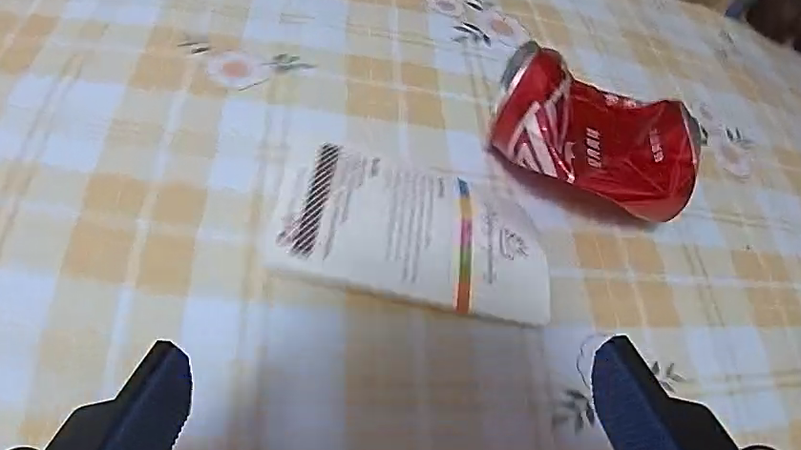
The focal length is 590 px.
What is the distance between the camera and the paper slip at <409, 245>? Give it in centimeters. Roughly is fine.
about 22 centimeters
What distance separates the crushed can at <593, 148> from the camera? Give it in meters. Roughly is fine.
about 0.25 meters
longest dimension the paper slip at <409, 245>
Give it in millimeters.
about 110 millimeters
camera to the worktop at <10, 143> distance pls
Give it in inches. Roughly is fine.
about 9 inches
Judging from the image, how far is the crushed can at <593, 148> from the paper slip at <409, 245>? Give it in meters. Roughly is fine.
about 0.10 meters
